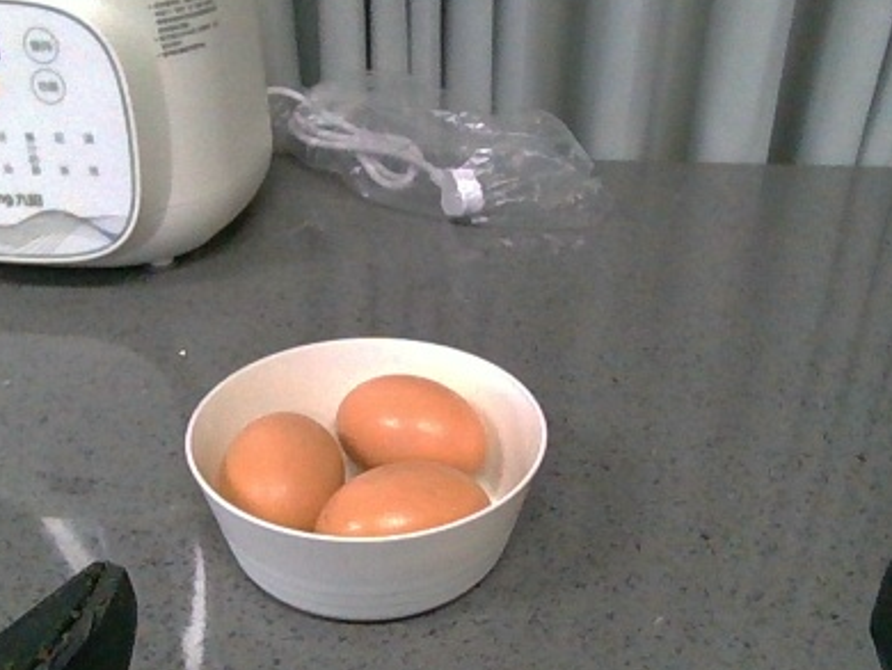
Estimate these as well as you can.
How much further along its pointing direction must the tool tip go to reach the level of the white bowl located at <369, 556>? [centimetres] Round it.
Approximately 13cm

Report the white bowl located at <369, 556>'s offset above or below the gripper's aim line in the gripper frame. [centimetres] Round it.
Down: 10cm

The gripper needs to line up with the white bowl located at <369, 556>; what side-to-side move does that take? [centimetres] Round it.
Left: 2cm

